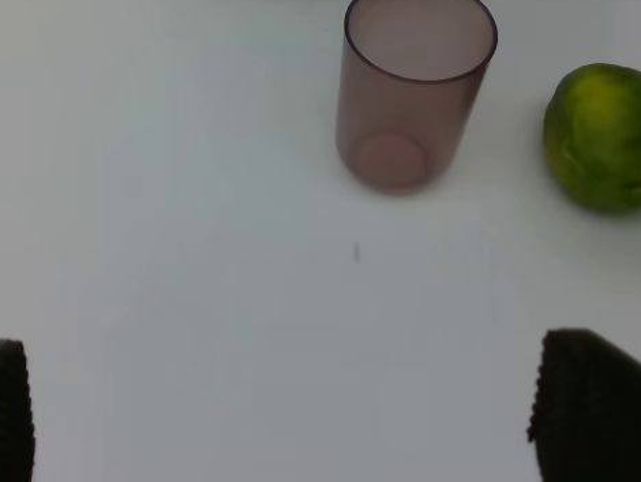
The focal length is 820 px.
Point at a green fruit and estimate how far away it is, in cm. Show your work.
Position in the image: (614, 133)
Edge pixels: (615, 66), (615, 210)
Span in pixels = 210 - 66 = 144 px
True span ≈ 7.5 cm
Depth = focal length * true span / span in pixels = 820 * 7.5 / 144 = 42.7 cm
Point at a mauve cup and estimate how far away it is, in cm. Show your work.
Position in the image: (420, 41)
Edge pixels: (341, 80), (476, 90)
Span in pixels = sqrt((476 - 341)^2 + (90 - 80)^2) = 135 px
True span ≈ 6.2 cm
Depth = focal length * true span / span in pixels = 820 * 6.2 / 135 = 37.7 cm
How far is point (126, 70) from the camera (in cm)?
49.0
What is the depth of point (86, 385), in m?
0.373
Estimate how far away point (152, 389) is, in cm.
37.3
